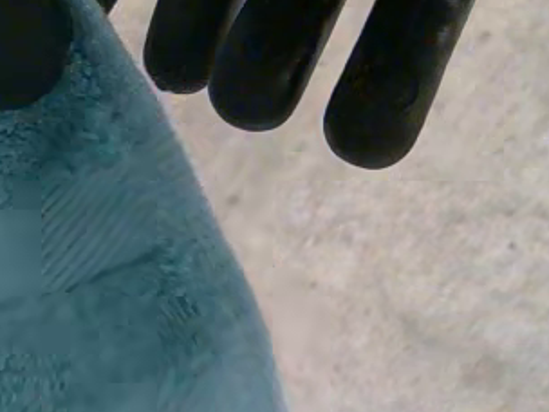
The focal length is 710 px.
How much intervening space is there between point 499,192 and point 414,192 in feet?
0.222

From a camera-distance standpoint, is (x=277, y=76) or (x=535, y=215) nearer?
(x=277, y=76)

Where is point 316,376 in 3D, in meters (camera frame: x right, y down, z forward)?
(0.036, 0.155, 0.683)

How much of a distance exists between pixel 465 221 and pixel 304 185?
13.9 centimetres

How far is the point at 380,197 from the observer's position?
657 mm

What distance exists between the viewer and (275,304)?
683mm

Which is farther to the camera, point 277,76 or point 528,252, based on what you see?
point 528,252

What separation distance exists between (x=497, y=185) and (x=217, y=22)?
0.533 m

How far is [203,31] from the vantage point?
0.143 m

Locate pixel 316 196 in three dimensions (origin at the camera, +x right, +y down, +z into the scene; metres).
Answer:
(0.037, -0.010, 0.667)

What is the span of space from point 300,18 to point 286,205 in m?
0.543

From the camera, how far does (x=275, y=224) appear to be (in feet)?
2.217

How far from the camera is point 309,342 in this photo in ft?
2.236

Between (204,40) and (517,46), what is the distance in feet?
1.754

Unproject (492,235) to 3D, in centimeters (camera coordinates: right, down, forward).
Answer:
(18.0, 2.4, 64.4)

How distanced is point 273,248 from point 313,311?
67mm

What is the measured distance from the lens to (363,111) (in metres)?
0.122

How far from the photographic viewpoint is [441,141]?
25.31 inches

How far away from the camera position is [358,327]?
0.672 metres

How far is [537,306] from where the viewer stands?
0.644m
